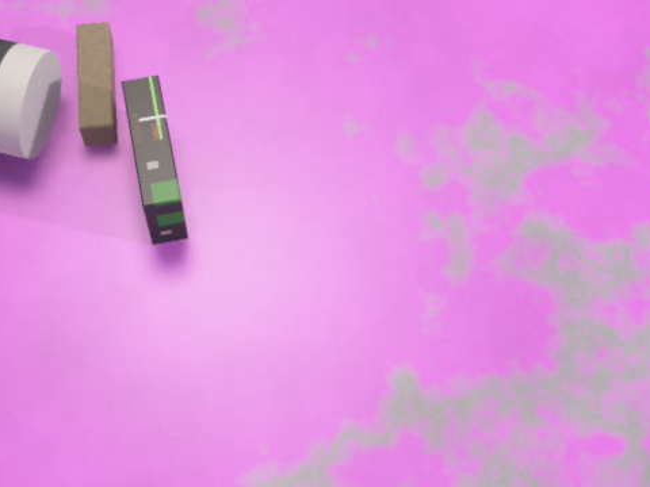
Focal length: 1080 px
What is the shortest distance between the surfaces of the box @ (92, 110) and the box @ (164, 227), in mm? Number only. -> 7
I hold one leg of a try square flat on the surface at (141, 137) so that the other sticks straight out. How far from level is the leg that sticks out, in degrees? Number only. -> 90
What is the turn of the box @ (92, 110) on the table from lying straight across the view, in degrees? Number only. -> 84
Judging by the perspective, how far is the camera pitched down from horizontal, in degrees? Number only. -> 68
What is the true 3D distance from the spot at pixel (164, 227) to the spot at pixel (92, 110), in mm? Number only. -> 69
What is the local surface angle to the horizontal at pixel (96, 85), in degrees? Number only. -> 0
